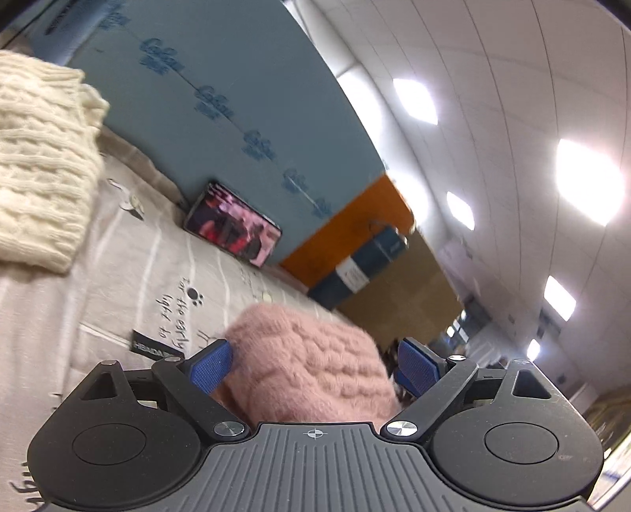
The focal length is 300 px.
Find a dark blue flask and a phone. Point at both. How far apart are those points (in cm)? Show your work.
Dark blue flask: pixel (355, 268), depth ≈ 56.2 cm
Phone: pixel (233, 229), depth ≈ 38.7 cm
Gap across the image ≈ 19.5 cm
Depth gap = 56.2 - 38.7 = 17.5 cm
Distance = √(gap across the image² + depth gap²) = √(19.5² + 17.5²) = 26.2 cm
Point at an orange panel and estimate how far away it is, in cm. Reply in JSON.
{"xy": [347, 229], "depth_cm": 57.0}
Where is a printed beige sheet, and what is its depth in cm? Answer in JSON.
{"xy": [130, 276], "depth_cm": 19.0}
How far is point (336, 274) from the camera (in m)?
0.571
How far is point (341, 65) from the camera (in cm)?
324.6
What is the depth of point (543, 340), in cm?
425.2
